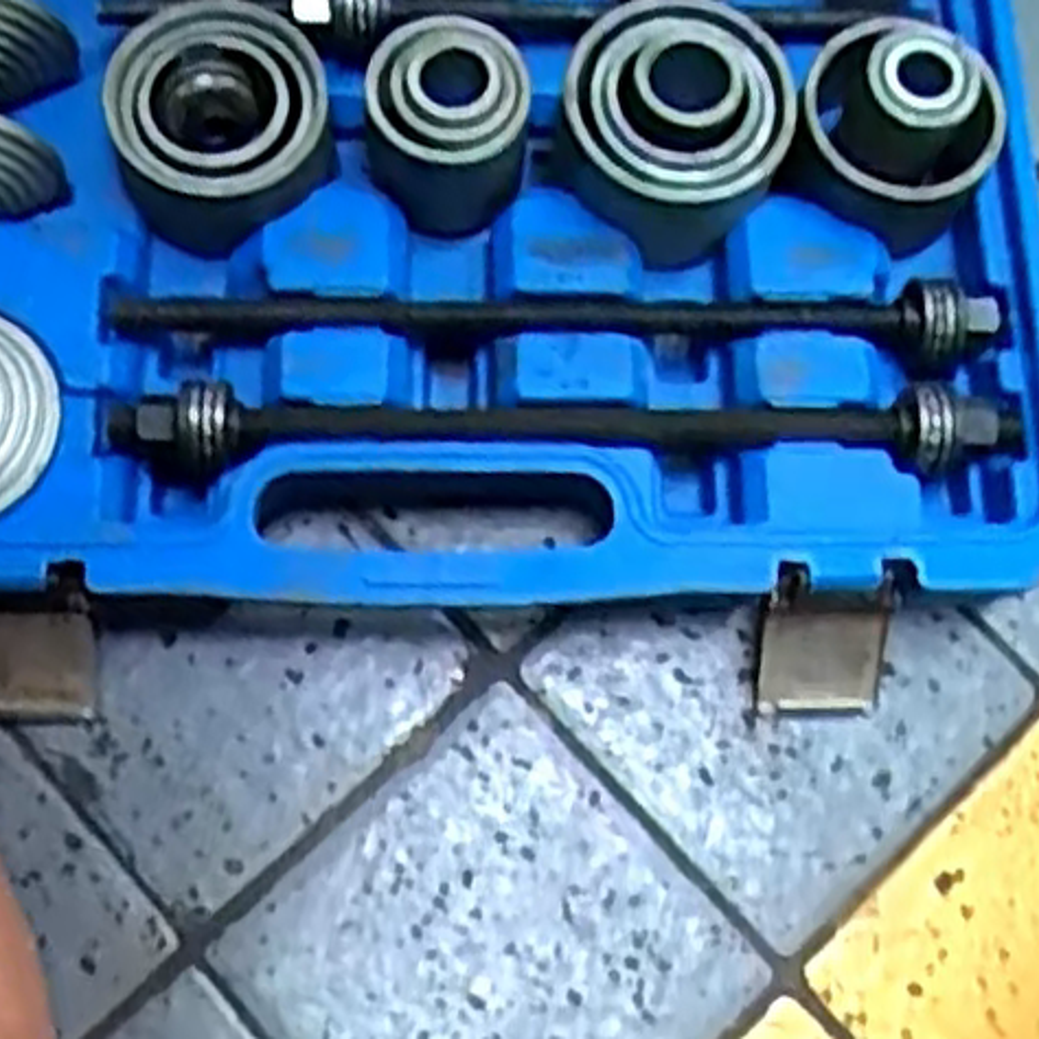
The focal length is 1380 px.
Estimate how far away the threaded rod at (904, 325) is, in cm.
54.6
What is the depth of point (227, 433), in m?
0.513
